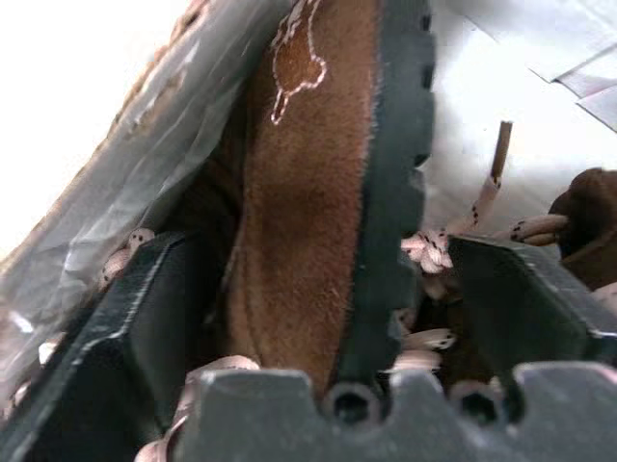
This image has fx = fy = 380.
Can you tell how far pixel (x=247, y=329) is from the camera? Roughly is fine.
3in
Pixel (x=332, y=78) — depth? Roughly is fine.
3in
what depth is pixel (x=277, y=302) at
Roughly is fine.
3in
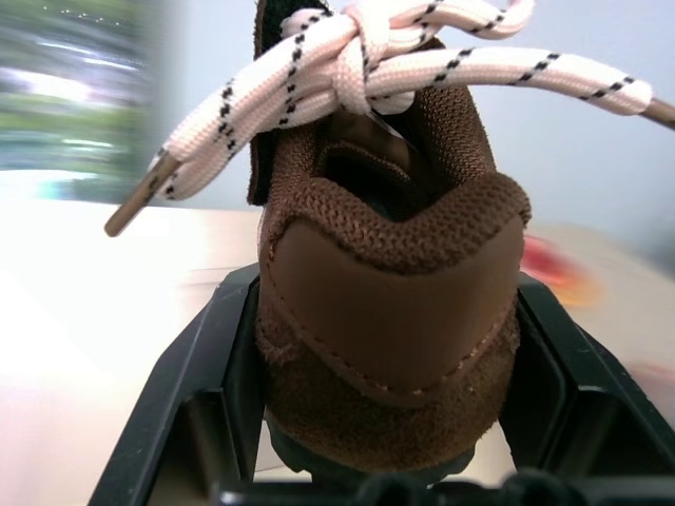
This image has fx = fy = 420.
Can you tell how far pixel (x=277, y=119) is from the camera? Roughly is fine.
3in
Pixel (x=617, y=90) — depth? Roughly is fine.
3in
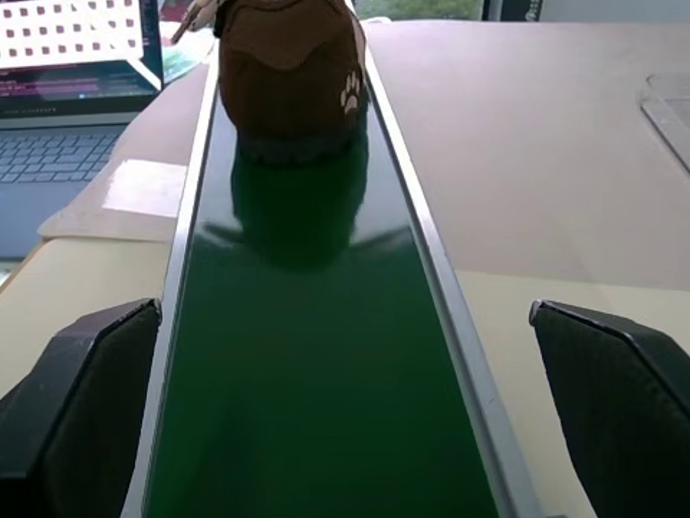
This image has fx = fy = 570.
Can you tell how far pixel (x=564, y=367) is from the camera? Roughly is fine.
4in
Pixel (x=98, y=325) — depth? Roughly is fine.
3in
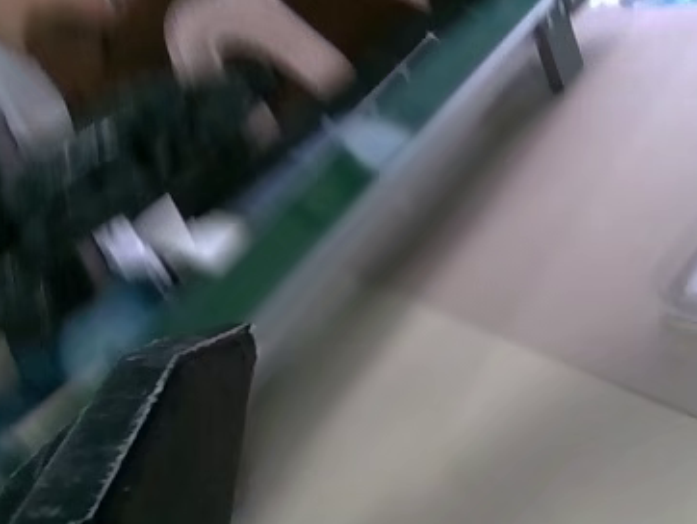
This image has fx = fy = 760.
Can you tell how far pixel (x=220, y=338) is from the camera? Roughly is fine.
4in
Pixel (x=407, y=338) — depth? Roughly is fine.
18in
